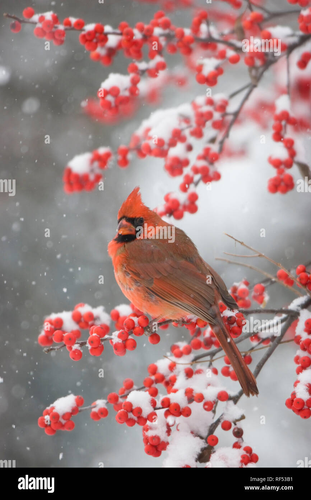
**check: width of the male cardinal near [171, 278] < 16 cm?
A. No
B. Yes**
B

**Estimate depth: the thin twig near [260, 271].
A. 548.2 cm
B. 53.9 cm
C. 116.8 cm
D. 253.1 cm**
B

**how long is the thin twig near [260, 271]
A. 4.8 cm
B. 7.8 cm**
B

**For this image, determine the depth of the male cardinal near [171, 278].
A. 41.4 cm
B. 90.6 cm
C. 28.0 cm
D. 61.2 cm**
D

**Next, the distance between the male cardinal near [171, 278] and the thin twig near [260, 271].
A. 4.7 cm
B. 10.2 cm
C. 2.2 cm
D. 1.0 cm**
B

